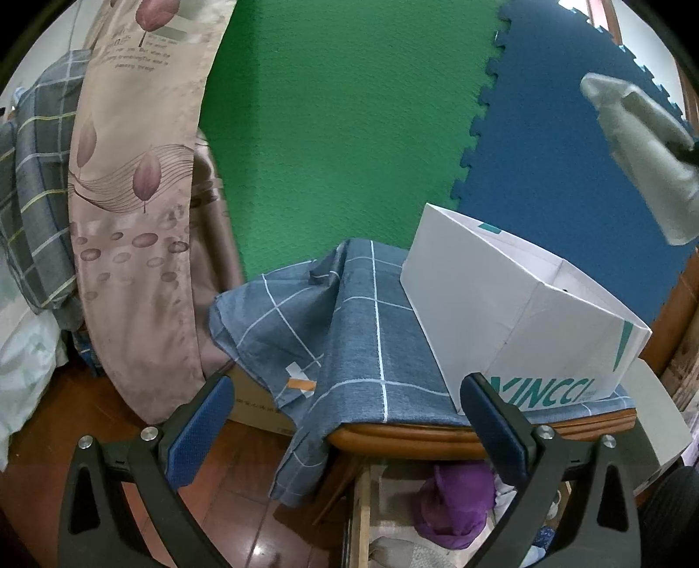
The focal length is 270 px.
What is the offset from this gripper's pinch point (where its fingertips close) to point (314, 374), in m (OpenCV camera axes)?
(-0.059, 0.103, 0.336)

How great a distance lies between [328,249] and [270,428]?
0.436 meters

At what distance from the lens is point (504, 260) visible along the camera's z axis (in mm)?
152

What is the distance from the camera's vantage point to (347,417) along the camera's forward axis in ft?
0.528

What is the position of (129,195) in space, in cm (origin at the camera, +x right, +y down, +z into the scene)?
(-38.4, -18.0, 33.4)

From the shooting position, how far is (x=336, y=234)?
57.3cm

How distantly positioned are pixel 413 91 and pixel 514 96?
0.217 m

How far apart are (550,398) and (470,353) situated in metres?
0.111

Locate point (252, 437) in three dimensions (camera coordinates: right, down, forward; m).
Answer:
(-0.233, 0.344, 0.569)

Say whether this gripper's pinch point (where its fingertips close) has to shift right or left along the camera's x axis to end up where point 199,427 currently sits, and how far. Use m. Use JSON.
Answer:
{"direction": "left", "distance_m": 0.051}

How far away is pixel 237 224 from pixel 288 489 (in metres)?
0.548

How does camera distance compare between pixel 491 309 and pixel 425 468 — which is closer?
pixel 491 309

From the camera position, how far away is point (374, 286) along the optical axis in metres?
0.329

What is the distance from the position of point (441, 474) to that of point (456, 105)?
2.054ft

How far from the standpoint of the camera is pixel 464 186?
493mm

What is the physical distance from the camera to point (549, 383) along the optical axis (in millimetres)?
169

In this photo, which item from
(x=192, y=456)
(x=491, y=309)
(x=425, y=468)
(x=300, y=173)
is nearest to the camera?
(x=192, y=456)

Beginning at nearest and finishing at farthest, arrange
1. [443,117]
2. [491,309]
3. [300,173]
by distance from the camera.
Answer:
1. [491,309]
2. [443,117]
3. [300,173]

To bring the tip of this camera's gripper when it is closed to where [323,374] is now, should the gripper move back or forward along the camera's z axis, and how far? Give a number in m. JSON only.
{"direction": "forward", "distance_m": 0.090}

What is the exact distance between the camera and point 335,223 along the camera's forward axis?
1.851 ft

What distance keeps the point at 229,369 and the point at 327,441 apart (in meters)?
0.387

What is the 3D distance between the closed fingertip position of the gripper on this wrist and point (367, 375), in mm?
67

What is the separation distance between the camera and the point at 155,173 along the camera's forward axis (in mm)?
353

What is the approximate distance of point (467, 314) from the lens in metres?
0.190

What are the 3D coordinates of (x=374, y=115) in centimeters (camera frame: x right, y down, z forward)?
(5.3, -36.6, 45.1)

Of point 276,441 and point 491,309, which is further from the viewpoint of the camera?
point 276,441

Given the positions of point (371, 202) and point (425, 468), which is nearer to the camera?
point (425, 468)
